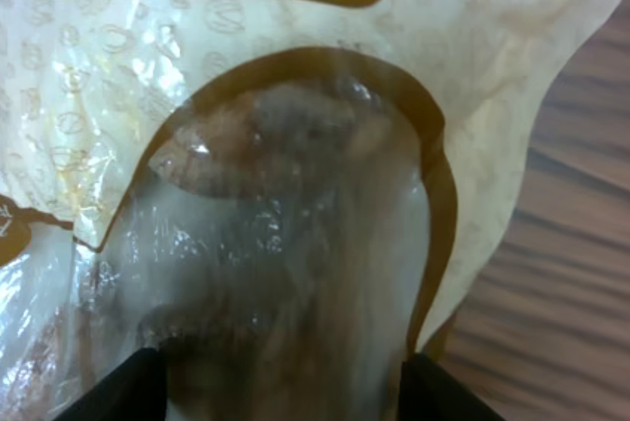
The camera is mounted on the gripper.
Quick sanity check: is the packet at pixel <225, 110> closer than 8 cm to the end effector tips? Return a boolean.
true
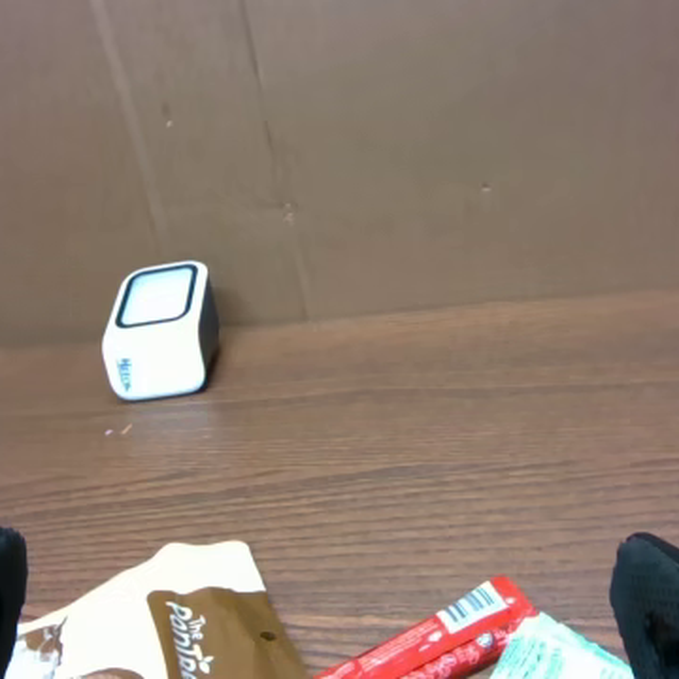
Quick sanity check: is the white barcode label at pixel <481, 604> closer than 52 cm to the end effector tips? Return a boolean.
true
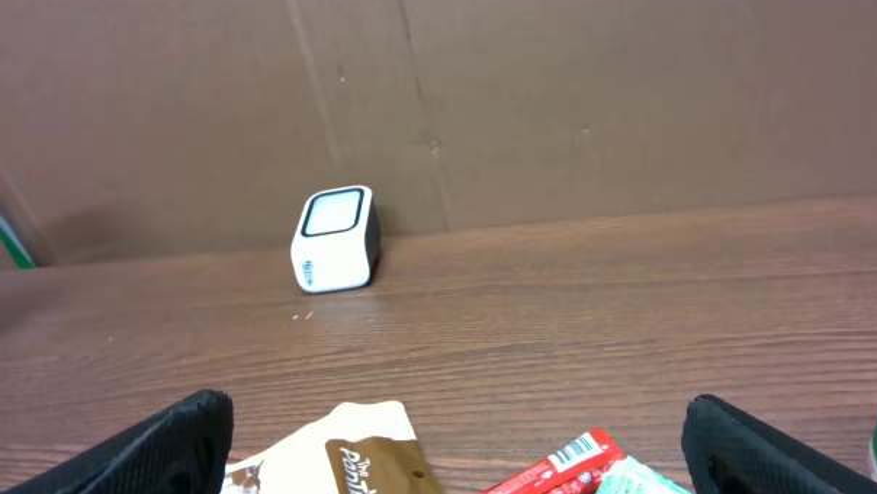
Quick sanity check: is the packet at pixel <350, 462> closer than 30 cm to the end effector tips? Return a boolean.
true
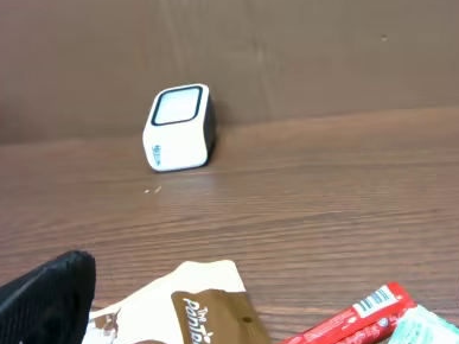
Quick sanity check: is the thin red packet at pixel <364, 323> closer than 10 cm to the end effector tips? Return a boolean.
false
